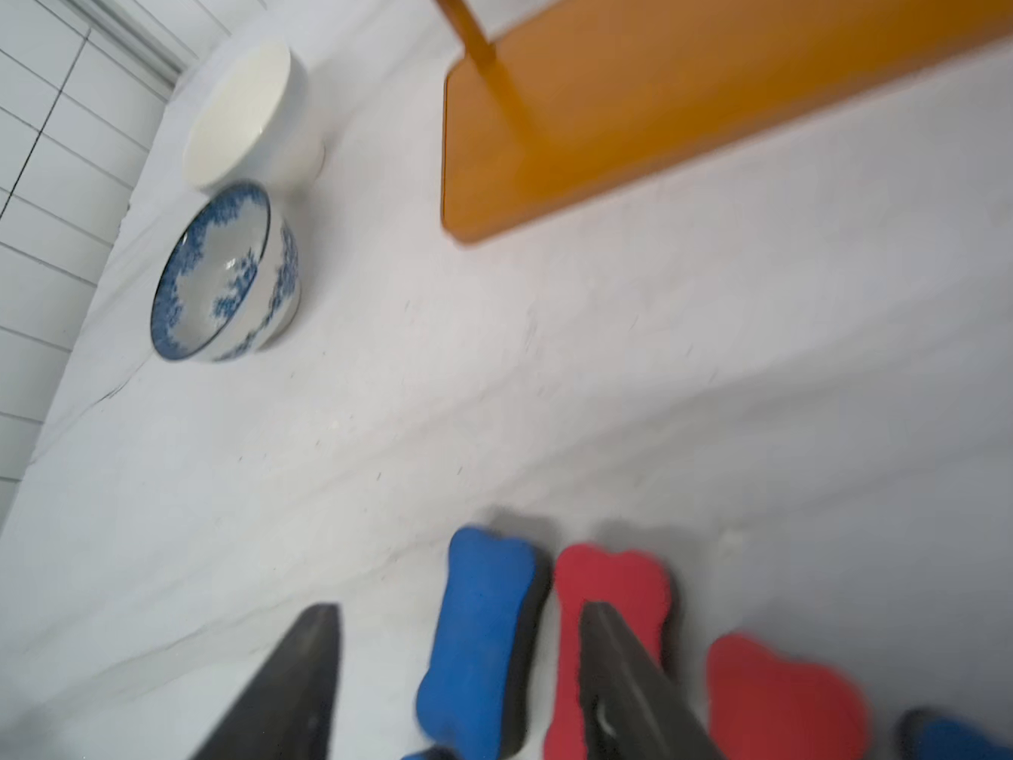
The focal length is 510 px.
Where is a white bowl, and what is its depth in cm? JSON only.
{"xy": [243, 309], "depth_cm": 29.1}
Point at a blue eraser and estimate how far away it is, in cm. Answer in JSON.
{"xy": [500, 570], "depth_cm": 18.9}
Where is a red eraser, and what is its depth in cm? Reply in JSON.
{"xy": [786, 711], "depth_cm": 13.2}
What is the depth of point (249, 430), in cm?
33.2
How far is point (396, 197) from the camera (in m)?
0.329
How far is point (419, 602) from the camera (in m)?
0.222
